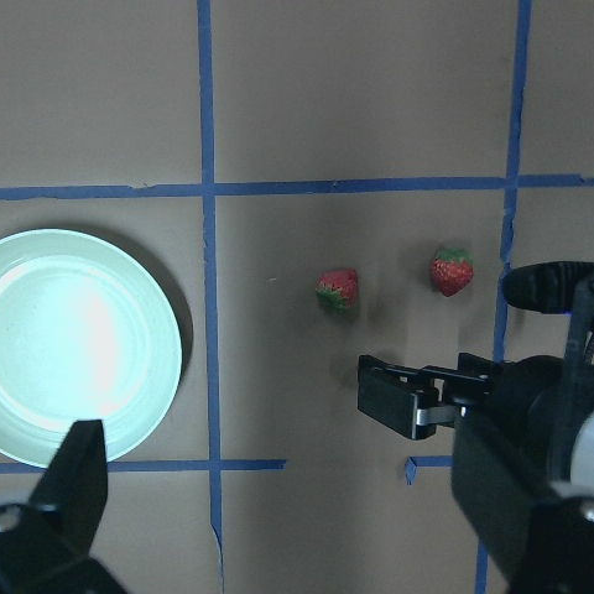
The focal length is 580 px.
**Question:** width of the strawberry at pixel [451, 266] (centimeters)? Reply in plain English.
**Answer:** The real width of the strawberry at pixel [451, 266] is roughly 3.4 centimeters.

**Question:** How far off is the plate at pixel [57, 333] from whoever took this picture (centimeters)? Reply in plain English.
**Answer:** In camera coordinates, the plate at pixel [57, 333] has a depth of 47.5 centimeters.

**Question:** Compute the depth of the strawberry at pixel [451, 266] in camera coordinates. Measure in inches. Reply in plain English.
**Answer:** From where the picture was taken, the strawberry at pixel [451, 266] is about 17.3 inches away.

